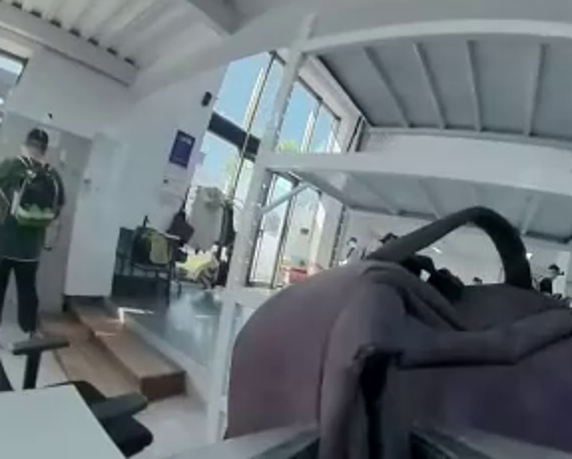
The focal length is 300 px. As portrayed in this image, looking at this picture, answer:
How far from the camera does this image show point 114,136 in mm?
3552

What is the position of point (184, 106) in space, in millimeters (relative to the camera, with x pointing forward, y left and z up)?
(4208, 1430, 1696)

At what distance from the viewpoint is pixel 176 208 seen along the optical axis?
430.1 cm

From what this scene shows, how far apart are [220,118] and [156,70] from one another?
1678 millimetres

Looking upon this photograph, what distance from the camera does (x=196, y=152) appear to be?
4.46 meters

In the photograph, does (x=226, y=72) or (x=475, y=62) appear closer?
(x=475, y=62)

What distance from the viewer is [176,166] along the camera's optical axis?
4.24 metres

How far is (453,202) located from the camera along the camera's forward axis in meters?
0.88

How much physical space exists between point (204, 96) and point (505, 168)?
15.023 ft

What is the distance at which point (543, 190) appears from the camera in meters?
0.47

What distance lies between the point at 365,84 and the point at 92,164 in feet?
10.29

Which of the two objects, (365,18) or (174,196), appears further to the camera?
(174,196)

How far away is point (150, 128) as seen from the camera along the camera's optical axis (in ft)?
12.76

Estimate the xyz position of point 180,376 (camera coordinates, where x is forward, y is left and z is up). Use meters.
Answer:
(2.044, 0.805, -1.023)

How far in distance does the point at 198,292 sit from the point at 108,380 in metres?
2.72

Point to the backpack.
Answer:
(465,354)

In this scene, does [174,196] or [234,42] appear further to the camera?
[174,196]

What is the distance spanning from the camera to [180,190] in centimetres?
432.7
